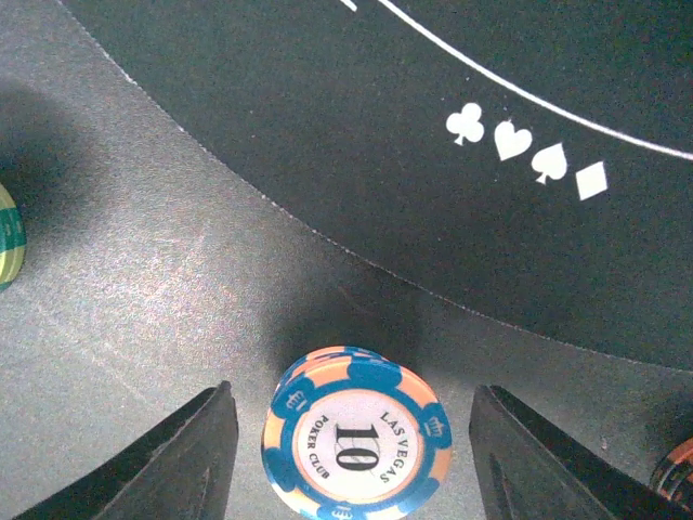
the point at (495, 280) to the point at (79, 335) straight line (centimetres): 11.2
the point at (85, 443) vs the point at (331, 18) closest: point at (331, 18)
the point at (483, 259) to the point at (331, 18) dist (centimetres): 6.6
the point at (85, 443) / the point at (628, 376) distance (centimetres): 15.5
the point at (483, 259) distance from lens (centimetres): 10.4
